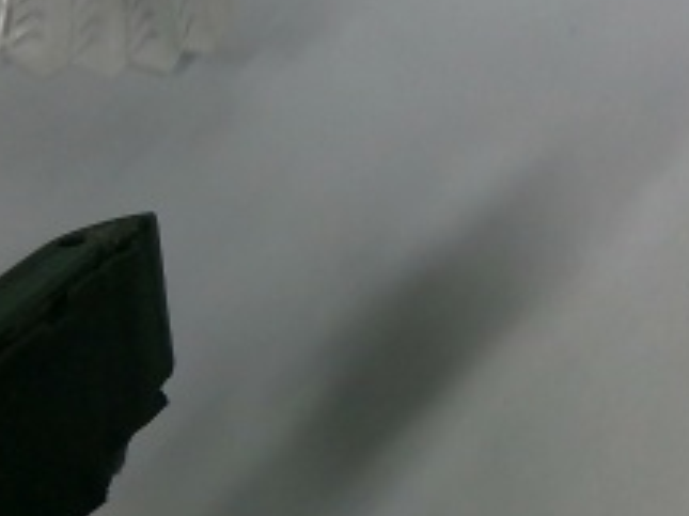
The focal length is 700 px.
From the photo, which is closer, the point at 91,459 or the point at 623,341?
the point at 91,459

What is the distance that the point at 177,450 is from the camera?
153 mm

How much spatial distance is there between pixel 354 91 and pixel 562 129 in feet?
0.154

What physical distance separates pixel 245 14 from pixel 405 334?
77mm

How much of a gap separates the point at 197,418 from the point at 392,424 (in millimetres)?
41

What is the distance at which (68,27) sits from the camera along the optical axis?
14.9 centimetres

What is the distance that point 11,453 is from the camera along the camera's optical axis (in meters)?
0.068

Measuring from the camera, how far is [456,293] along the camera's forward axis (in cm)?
15.2

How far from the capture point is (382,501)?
154mm

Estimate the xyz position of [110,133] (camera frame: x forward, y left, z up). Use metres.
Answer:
(0.150, 0.048, 0.026)

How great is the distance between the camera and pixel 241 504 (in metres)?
0.154

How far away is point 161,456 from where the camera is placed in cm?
15.4

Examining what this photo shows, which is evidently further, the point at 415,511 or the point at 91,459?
the point at 415,511

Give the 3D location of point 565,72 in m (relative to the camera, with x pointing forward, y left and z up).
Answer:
(0.149, -0.049, 0.042)

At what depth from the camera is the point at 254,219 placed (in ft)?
0.496

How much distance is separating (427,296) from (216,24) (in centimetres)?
7.3

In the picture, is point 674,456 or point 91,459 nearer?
point 91,459

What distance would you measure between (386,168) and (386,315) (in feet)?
0.105

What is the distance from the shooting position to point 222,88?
150 mm

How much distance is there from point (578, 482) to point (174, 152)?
11.4 cm

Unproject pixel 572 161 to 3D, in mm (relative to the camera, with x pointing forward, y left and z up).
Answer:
(150, -51, 22)
